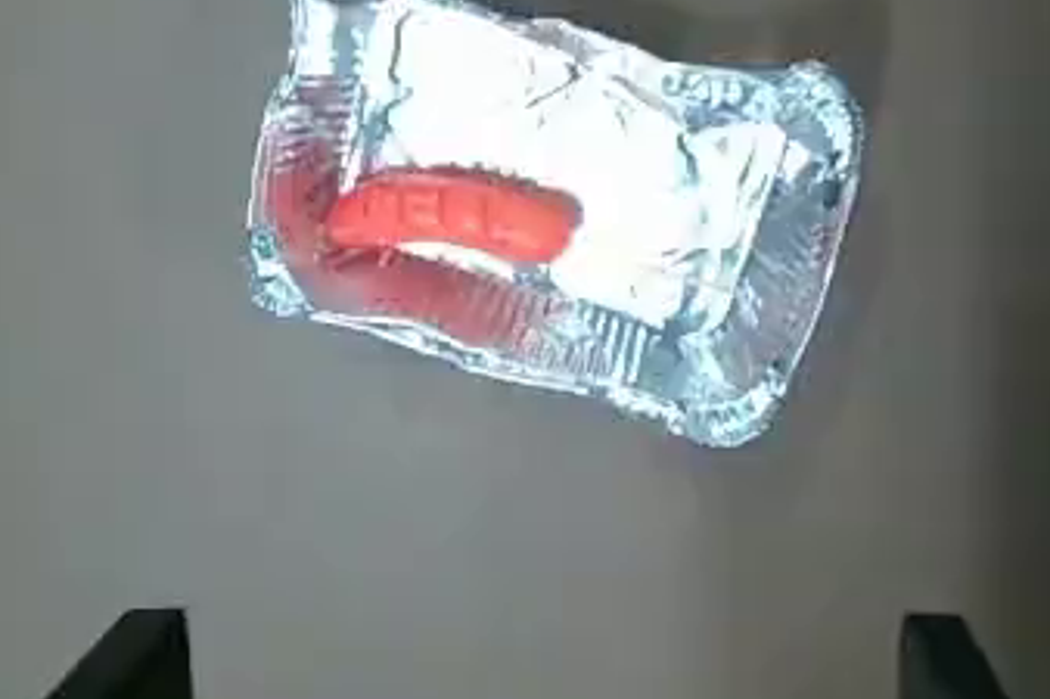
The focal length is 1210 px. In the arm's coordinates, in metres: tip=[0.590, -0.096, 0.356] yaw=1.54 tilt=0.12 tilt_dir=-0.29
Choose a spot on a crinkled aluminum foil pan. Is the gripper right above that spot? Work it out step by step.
Crinkled aluminum foil pan: at (672, 150)
Where the gripper would land: (636, 165)
Error right in the picture ≈ 0.015 m
Error up in the picture ≈ 0.007 m
Picture right, in the arm's axes = (cos(yaw), sin(yaw)) = (cos(1.54), sin(1.54)) = (0.031, 1.000)
Picture up, in the arm's axes = (-sin(yaw), cos(yaw)) = (-1.000, 0.031)
Move = error right * picture right + error up * picture up = 0.015 * (0.031, 1.000) + 0.007 * (-1.000, 0.031) = (-0.007, 0.015) m
Target = tip + move = (0.590, -0.096) + (-0.007, 0.015) = (0.583, -0.081) m
Distance to move = sqrt((-0.007)^2 + 0.015^2) = 0.017 m
Lined up (within 0.02 m)? 0.017 < 0.02, so yes
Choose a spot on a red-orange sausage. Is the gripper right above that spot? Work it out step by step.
Red-orange sausage: at (436, 219)
Where the gripper would land: (636, 165)
Error right in the picture ≈ -0.081 m
Error up in the picture ≈ -0.024 m
Picture right, in the arm's axes = (cos(yaw), sin(yaw)) = (cos(1.54), sin(1.54)) = (0.031, 1.000)
Picture up, in the arm's axes = (-sin(yaw), cos(yaw)) = (-1.000, 0.031)
Move = error right * picture right + error up * picture up = -0.081 * (0.031, 1.000) + (-0.024) * (-1.000, 0.031) = (0.021, -0.082) m
Target = tip + move = (0.590, -0.096) + (0.021, -0.082) = (0.611, -0.178) m
Distance to move = sqrt(0.021^2 + (-0.082)^2) = 0.085 m
Lined up (within 0.02 m)? 0.085 >= 0.02, so no
